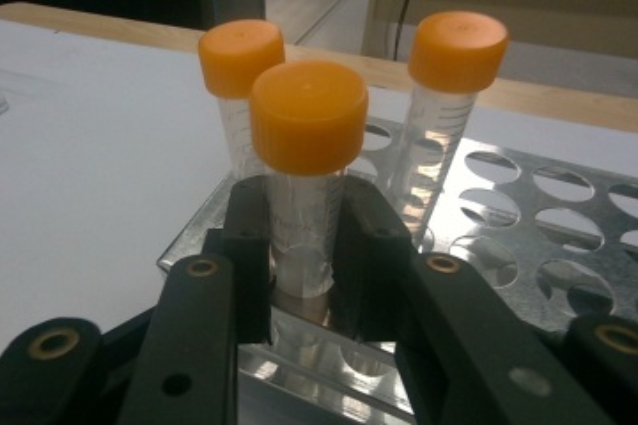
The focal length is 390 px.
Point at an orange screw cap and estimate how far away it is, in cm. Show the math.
Position in the image: (240, 48)
Endpoints: (203, 67), (283, 51)
Size in pixels = sqrt((283 - 203)^2 + (67 - 51)^2) = 82 px
Physical size: about 1.9 cm
Depth = focal length * physical size / size in pixels = 390 * 1.9 / 82 = 9.0 cm
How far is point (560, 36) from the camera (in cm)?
117.3
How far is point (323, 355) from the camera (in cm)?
11.3
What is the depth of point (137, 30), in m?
0.474
